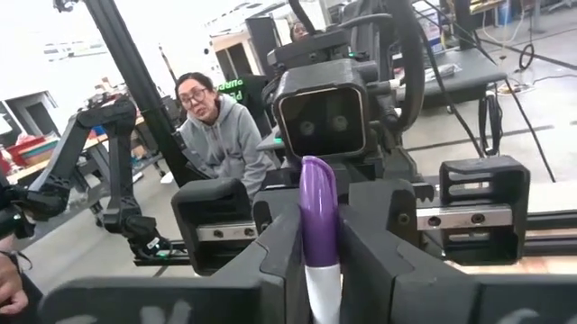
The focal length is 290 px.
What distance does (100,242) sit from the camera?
2819 mm

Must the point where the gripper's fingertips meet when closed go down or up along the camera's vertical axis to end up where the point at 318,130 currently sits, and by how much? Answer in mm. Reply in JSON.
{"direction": "up", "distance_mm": 37}

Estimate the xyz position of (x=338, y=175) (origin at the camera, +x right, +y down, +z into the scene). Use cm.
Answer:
(2.8, 0.6, 16.3)

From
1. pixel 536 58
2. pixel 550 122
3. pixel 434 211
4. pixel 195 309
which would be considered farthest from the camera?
pixel 536 58

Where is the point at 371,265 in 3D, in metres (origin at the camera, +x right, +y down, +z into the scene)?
(0.020, 0.024, 0.070)

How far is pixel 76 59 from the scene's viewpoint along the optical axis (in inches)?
136.17

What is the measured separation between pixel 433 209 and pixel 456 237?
0.026m

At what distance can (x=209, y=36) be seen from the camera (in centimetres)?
357.8

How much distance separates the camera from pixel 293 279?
72mm

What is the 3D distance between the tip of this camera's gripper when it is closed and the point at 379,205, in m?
0.038

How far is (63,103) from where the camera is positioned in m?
3.418

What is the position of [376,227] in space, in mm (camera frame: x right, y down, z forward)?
(25, 18, 83)

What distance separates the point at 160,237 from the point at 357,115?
708 mm

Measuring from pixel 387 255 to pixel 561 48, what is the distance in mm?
4660

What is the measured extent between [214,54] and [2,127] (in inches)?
92.61

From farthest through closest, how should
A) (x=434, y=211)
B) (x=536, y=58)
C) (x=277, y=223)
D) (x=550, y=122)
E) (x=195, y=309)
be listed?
(x=536, y=58) > (x=550, y=122) > (x=434, y=211) > (x=277, y=223) > (x=195, y=309)

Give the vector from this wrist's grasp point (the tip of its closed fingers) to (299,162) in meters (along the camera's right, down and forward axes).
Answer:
(-0.004, -0.019, 0.065)

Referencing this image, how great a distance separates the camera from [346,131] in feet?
0.532

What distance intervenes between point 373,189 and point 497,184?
0.220 feet

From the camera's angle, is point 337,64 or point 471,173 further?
point 337,64

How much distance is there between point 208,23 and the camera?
3530 millimetres

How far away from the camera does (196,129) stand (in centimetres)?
129.8

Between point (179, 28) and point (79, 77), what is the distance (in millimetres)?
1363

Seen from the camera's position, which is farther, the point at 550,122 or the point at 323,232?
the point at 550,122

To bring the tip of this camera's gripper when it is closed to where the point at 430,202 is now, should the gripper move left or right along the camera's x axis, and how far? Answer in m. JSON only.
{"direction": "right", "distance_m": 0.067}

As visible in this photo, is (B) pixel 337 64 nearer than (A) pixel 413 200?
No

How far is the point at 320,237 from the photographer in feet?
0.317
